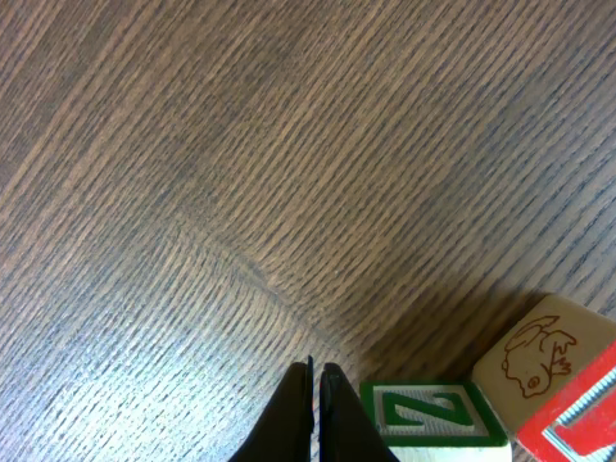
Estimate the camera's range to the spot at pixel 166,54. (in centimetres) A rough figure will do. 11 centimetres
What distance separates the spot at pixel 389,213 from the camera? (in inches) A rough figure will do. 4 inches
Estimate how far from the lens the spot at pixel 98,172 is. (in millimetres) 115 millimetres
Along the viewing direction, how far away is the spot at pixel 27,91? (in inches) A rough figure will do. 5 inches
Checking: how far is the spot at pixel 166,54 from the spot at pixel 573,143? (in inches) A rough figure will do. 4 inches
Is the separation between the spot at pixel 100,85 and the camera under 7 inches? yes
